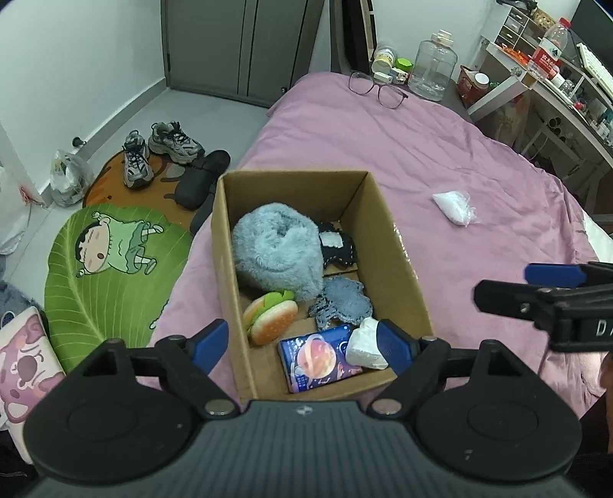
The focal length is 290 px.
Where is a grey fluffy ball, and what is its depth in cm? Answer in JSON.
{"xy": [275, 241], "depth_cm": 25.4}
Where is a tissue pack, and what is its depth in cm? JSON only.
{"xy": [313, 360], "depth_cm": 25.6}
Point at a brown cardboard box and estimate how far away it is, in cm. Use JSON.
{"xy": [348, 197], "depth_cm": 32.1}
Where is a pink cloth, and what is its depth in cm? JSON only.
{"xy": [420, 151], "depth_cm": 48.4}
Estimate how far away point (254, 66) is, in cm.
110.4
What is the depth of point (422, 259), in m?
0.363
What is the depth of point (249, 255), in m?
0.242
